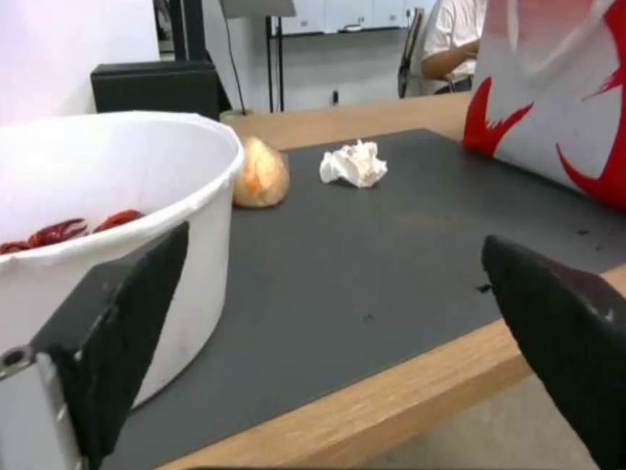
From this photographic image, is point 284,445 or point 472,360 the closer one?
point 284,445

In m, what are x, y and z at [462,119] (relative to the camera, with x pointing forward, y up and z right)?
(0.739, 0.181, 0.311)

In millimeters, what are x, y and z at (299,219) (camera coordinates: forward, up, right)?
(376, 12, -15)

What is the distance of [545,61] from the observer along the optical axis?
0.397 m

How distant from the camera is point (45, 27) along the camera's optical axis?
0.614 meters

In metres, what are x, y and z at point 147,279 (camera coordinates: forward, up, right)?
(0.093, -0.009, -0.044)

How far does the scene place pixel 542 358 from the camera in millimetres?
92

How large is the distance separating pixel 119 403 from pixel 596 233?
42.2 centimetres

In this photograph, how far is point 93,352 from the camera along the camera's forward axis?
71 millimetres

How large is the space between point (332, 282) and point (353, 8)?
3.145m

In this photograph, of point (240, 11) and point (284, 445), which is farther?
point (240, 11)

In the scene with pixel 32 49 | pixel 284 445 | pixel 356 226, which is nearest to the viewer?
pixel 284 445

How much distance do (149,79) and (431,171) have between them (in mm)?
460

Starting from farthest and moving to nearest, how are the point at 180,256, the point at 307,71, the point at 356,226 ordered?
1. the point at 307,71
2. the point at 356,226
3. the point at 180,256

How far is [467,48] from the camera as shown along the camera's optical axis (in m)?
1.968

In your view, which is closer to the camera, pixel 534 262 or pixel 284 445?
pixel 534 262

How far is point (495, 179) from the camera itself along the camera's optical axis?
459 millimetres

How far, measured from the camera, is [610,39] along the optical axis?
34.2 cm

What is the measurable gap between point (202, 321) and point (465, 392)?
16.8 centimetres

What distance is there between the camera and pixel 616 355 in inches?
2.84

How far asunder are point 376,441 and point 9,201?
0.303 meters

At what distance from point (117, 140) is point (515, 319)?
320mm

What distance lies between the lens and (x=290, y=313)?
0.855ft
